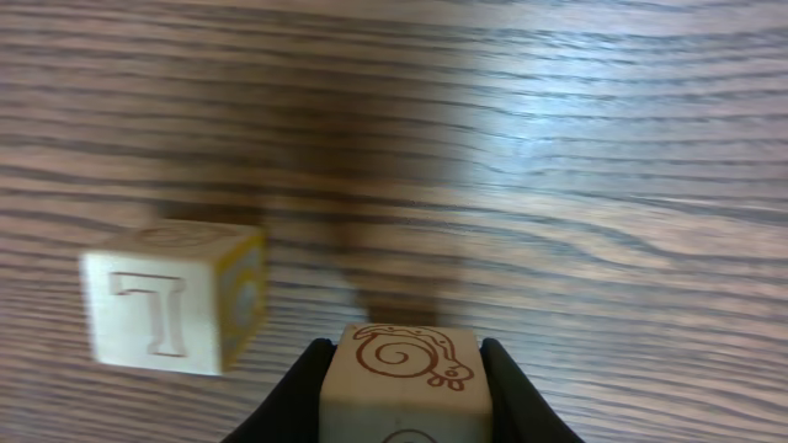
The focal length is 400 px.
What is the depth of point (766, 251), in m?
0.105
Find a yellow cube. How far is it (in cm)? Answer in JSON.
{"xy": [174, 277], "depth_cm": 8.7}
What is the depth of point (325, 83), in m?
0.103
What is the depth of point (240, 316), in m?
0.102
